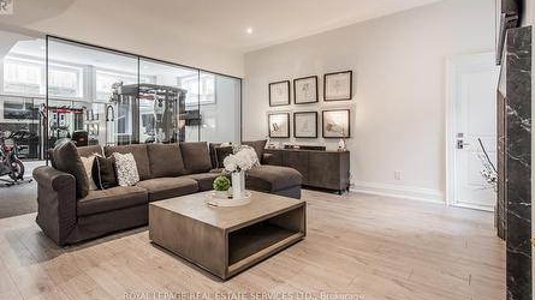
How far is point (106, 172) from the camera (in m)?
3.172
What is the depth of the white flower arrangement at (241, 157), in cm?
265.6
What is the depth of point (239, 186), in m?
2.688
